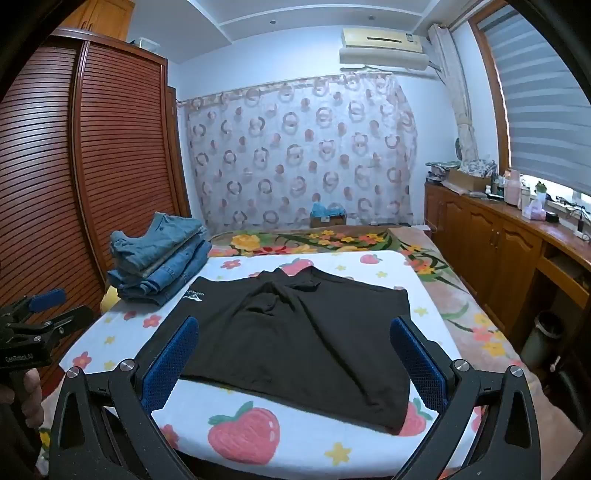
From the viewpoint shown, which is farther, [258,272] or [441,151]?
[441,151]

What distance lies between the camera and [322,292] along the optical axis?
1.280 ft

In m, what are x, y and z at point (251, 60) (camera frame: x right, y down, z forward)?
(-0.427, -1.921, 1.705)

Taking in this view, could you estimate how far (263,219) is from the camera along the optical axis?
7.728 ft

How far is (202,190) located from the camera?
230.3 centimetres

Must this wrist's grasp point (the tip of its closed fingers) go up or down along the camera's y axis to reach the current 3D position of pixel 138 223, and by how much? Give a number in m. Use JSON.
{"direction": "up", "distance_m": 0.199}

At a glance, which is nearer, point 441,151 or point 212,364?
point 212,364

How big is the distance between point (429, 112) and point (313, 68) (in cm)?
116.8

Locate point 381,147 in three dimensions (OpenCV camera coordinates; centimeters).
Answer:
(78.5, -98.4, 190.1)

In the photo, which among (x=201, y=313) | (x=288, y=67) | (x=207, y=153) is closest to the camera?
(x=201, y=313)

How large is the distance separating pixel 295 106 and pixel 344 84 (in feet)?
1.690

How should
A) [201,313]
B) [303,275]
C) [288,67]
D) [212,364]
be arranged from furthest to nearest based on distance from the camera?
[288,67] > [303,275] > [201,313] > [212,364]

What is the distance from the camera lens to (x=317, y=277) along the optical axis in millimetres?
451

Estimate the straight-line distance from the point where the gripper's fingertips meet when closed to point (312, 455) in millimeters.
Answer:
140

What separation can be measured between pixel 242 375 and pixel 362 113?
7.300 feet

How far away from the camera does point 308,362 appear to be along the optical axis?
26.2 cm

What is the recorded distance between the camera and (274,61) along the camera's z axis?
1.699 meters

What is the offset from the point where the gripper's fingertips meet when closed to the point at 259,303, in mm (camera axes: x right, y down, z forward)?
(-58, 43, 249)

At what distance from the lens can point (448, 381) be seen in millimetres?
62

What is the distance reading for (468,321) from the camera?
50.5 cm

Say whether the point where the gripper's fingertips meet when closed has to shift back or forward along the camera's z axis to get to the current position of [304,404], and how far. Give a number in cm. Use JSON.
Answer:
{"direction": "forward", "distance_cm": 7.8}

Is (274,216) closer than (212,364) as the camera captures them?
No

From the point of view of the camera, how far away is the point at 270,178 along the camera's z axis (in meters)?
2.183

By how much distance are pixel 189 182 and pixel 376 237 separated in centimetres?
188.7

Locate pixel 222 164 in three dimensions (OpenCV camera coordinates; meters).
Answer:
(-0.725, -0.901, 2.172)

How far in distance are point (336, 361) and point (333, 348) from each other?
0.060 ft

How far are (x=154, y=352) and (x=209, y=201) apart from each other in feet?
8.201
